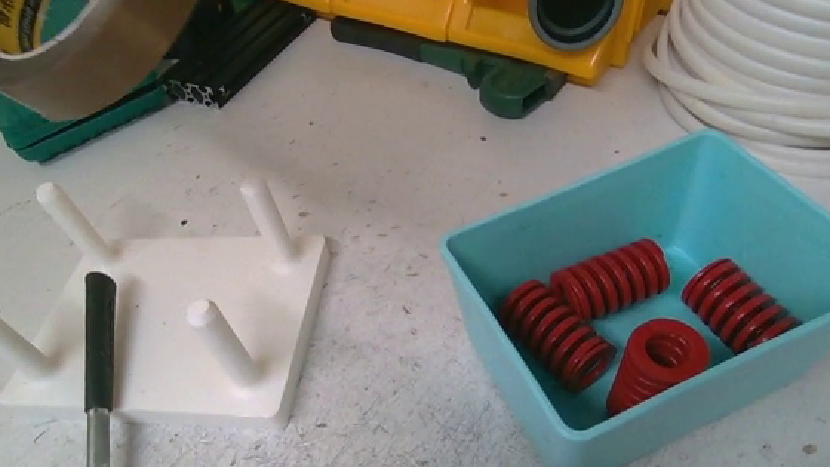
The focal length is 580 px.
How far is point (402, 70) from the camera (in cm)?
46.3
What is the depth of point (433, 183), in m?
0.377
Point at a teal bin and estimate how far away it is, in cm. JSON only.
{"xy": [695, 194], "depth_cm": 28.6}
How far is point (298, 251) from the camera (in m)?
0.341
